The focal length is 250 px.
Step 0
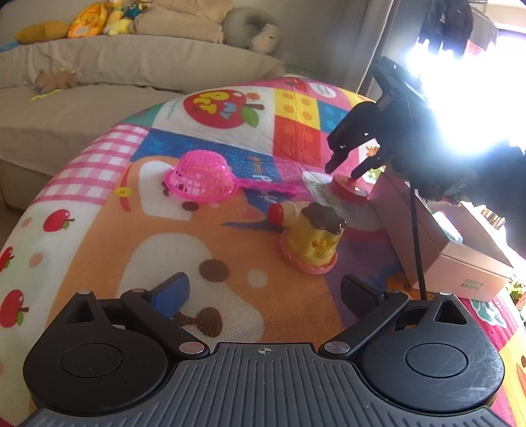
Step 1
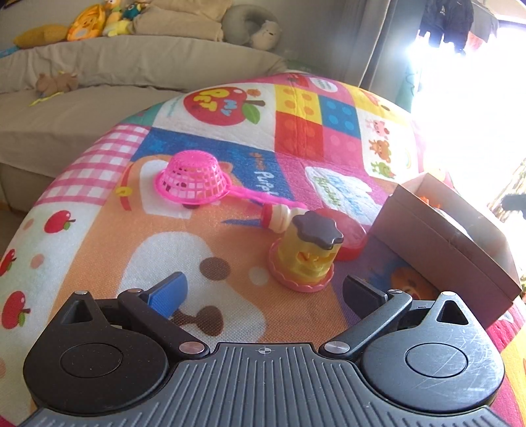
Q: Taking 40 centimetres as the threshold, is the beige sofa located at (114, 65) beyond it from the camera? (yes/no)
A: Yes
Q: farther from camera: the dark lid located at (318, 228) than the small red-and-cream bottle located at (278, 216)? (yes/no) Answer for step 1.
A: No
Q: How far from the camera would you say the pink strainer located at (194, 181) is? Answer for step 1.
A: Approximately 23.1 centimetres
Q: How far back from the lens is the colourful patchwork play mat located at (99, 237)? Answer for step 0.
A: Approximately 15.8 centimetres
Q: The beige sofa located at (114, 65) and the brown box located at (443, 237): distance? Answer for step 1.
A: Approximately 136.3 centimetres
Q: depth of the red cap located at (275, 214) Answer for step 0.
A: Approximately 23.6 centimetres
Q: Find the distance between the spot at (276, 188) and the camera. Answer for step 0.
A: Approximately 30.9 centimetres
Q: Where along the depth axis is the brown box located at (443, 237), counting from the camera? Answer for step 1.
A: Approximately 19.9 centimetres
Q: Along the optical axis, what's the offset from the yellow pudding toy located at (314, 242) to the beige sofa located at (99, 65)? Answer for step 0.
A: Approximately 65.4 centimetres
